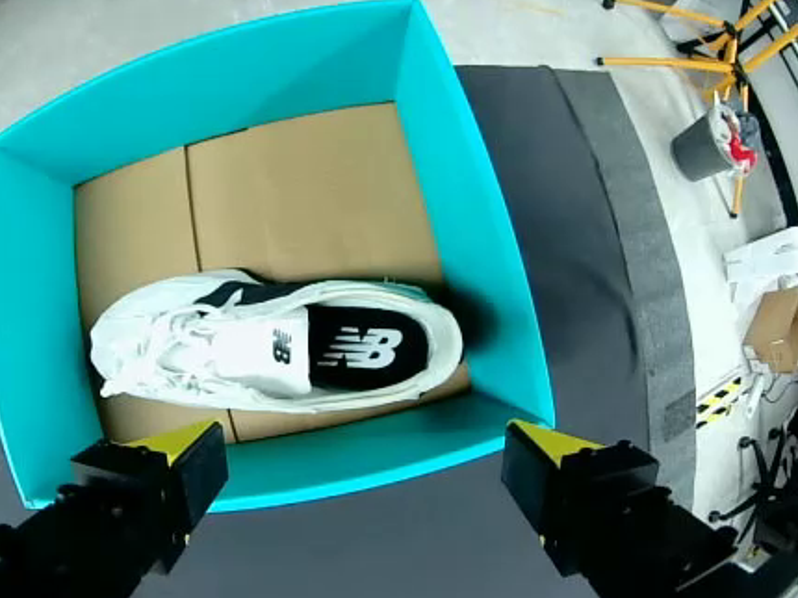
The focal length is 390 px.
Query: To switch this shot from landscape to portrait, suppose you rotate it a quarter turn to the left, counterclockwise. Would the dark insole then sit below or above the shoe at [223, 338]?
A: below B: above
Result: B
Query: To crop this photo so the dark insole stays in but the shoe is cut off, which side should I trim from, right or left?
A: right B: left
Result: B
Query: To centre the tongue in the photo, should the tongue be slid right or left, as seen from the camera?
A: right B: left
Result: A
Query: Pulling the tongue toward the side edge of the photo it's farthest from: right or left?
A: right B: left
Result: A
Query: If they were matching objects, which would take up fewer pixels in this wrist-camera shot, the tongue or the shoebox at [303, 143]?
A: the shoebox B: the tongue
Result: A
